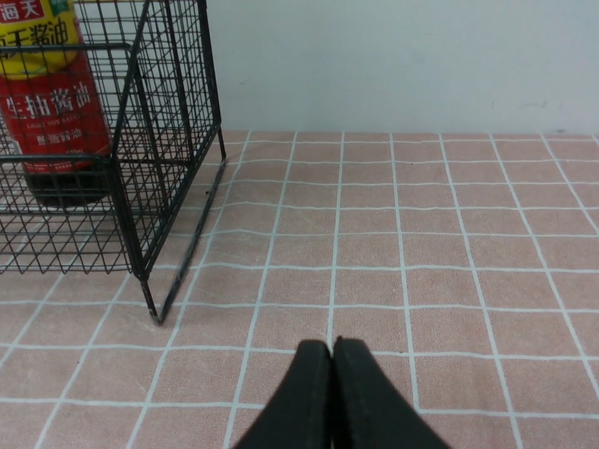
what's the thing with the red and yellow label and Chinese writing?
It's a bottle of soy sauce.
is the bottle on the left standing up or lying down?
It's standing upright.
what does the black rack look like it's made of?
It looks like black metal wire mesh.
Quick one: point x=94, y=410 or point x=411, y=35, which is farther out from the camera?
point x=411, y=35
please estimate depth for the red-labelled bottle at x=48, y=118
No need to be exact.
approximately 15 in
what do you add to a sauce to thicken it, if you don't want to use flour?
Cornstarch slurry
